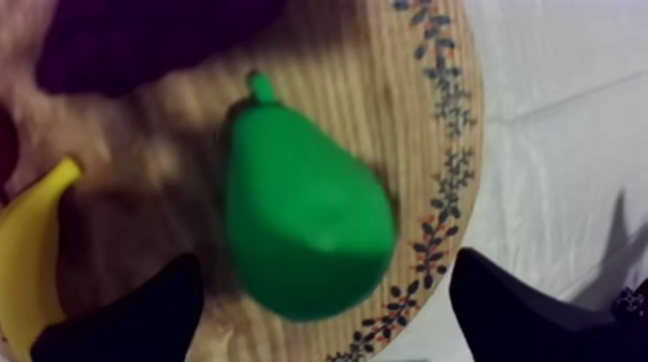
### How wide does the hand have to open to take the pear @ (x=309, y=224)? Use cm. No need to be exact. Just the number.
7

### Please tell me the depth of the banana @ (x=30, y=304) as seen from the camera. Use cm. No need to be exact. Just the number.
12

### I want to know how far the pear @ (x=309, y=224) is from the banana @ (x=30, y=304). Use cm. No need to be exact. Just the number.
14

